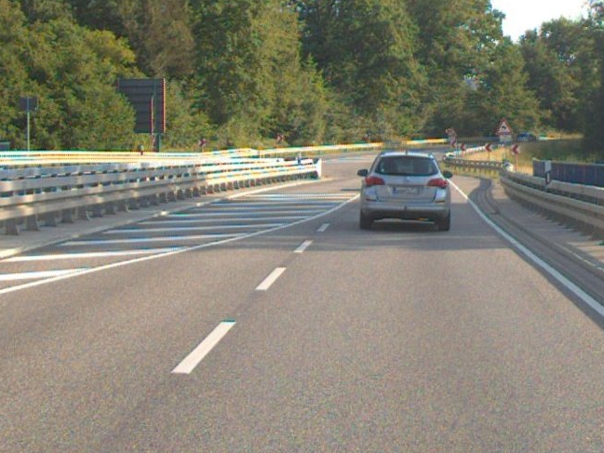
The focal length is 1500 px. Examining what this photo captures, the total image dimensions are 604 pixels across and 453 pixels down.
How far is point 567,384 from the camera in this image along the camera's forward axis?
32.6 ft

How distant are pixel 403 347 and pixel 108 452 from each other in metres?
4.52

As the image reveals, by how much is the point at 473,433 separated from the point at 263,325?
204 inches

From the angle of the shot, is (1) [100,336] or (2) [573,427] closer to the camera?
(2) [573,427]

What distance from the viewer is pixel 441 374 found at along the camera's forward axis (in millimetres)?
10347

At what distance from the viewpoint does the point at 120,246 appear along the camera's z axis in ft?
77.2

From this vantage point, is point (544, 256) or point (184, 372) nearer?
point (184, 372)

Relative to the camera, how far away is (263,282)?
17354 mm

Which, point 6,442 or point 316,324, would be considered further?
point 316,324

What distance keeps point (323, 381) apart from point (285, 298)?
18.4 ft

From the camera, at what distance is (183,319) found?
13.5 metres

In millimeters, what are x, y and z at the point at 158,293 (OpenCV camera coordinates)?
(-1496, 663, 16061)

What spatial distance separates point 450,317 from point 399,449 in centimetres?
628

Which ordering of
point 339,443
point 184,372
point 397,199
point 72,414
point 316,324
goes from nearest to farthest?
point 339,443
point 72,414
point 184,372
point 316,324
point 397,199

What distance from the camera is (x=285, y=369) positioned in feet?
34.6

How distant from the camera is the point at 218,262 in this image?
2047 centimetres

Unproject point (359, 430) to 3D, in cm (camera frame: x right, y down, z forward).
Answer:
(32, 106, 829)

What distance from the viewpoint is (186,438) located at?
7988mm

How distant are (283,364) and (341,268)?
29.2 feet

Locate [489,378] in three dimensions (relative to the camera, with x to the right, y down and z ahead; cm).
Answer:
(127, 98, 1020)

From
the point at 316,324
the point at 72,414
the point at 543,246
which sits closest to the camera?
the point at 72,414

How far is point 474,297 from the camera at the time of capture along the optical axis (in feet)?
52.5

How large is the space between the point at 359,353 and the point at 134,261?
9230 mm
